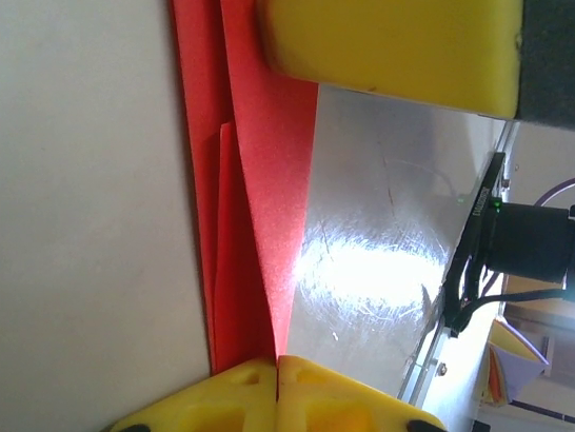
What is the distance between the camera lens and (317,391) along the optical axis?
0.073 meters

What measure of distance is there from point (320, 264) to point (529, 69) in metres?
0.074

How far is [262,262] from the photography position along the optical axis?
0.088 m

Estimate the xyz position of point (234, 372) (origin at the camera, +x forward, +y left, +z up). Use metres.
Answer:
(0.081, 0.011, -0.031)

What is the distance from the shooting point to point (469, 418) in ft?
2.050

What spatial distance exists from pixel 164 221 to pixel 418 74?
0.047 m

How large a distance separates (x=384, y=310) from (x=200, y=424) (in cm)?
12.6

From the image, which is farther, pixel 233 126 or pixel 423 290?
pixel 423 290

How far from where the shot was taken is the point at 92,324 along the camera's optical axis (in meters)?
0.060

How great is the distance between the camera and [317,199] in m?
0.114

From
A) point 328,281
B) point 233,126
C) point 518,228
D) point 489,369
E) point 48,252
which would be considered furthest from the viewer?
point 489,369

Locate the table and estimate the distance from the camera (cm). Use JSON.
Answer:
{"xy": [365, 268], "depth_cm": 15.4}

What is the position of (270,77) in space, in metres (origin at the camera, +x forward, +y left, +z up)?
(0.081, 0.003, 0.027)

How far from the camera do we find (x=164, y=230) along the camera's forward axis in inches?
2.71

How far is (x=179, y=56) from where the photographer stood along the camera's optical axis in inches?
2.60

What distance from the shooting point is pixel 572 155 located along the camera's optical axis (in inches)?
23.44

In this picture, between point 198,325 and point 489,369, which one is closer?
point 198,325
